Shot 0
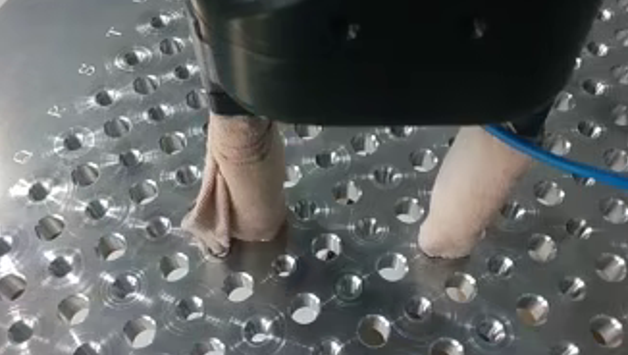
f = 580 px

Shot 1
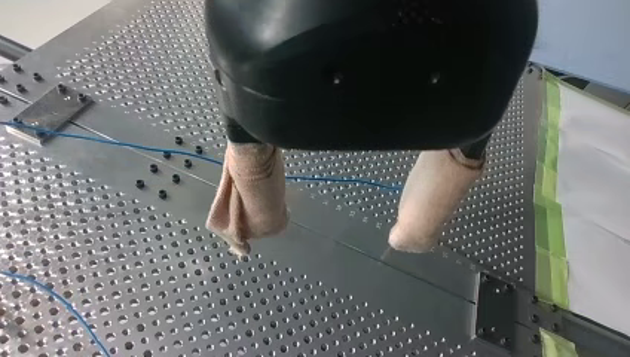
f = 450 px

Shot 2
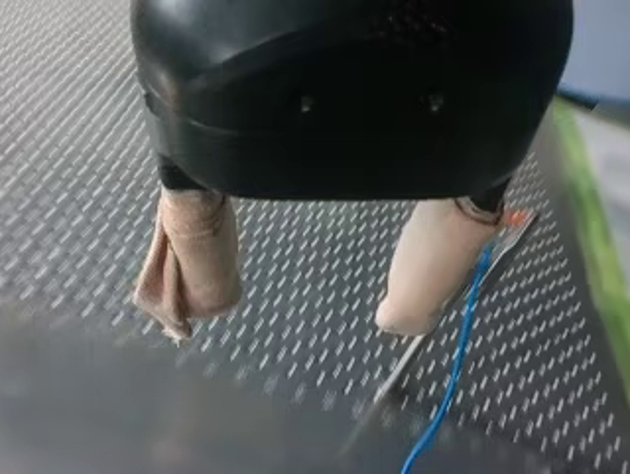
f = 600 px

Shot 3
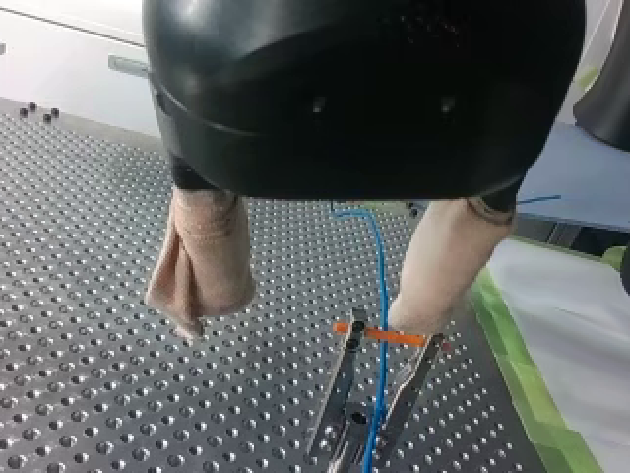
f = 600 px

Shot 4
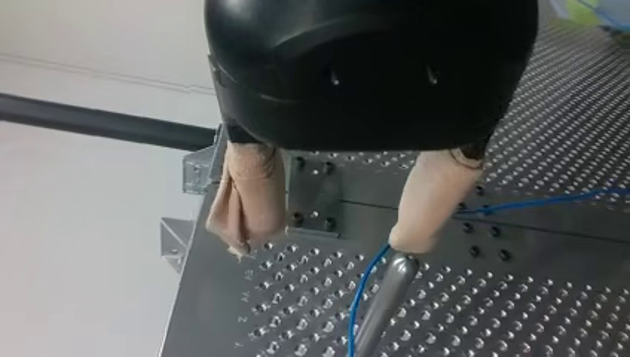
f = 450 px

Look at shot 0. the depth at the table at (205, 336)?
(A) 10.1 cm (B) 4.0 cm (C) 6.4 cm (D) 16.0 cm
D
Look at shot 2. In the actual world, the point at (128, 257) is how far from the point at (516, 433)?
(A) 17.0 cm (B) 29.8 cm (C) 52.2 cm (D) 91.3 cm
B
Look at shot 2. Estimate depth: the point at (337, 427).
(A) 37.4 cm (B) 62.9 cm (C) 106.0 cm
A
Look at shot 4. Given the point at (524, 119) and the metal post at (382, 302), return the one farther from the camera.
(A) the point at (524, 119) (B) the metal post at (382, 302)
A
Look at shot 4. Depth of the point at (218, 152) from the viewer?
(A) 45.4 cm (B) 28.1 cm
A
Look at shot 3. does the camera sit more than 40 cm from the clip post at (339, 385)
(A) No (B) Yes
A
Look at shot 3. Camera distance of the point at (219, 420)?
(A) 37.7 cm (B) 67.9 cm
A
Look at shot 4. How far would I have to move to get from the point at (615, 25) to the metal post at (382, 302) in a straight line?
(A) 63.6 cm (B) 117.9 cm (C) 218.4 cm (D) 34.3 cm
B
